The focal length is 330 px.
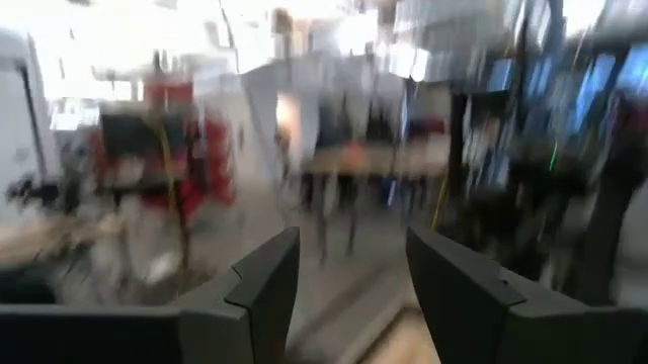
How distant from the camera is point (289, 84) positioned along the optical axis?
13.014 ft

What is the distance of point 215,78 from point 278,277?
434.8 cm

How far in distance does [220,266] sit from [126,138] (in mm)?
1340

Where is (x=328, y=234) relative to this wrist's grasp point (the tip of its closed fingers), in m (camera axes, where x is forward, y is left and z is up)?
(3.728, -0.011, -0.553)

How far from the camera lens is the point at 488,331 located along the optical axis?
6.4 cm

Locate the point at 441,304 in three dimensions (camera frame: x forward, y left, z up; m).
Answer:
(0.083, -0.029, -0.031)

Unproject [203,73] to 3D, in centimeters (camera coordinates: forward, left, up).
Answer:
(378.8, 143.6, 129.9)

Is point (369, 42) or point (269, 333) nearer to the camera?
point (269, 333)

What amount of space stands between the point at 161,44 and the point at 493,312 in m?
4.17

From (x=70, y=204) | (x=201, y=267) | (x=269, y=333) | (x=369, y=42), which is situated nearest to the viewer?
(x=269, y=333)

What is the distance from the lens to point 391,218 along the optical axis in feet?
12.14

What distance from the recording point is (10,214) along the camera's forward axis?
259.2 cm

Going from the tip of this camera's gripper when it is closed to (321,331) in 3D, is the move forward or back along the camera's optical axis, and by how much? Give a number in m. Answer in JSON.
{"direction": "forward", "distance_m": 1.983}

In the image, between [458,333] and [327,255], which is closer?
[458,333]

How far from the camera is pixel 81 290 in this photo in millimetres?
2236

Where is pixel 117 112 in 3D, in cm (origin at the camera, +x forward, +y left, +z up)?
(238.8, 153.4, 53.2)

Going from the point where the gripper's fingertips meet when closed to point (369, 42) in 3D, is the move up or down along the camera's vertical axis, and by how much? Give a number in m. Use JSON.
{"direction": "up", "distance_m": 1.559}

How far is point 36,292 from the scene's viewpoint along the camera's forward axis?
1877mm

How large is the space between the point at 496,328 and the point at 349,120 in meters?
3.78

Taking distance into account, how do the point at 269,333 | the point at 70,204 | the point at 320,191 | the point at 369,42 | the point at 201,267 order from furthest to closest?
the point at 320,191 > the point at 369,42 > the point at 201,267 > the point at 70,204 > the point at 269,333

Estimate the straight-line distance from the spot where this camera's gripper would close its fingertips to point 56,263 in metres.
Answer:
2.70

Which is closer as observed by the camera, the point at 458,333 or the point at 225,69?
the point at 458,333

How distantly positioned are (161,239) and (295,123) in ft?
6.51

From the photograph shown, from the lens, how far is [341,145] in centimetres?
378.3

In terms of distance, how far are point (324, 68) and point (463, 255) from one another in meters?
3.95

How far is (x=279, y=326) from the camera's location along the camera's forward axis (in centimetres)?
7.8

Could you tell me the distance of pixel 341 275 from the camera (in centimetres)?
282.3
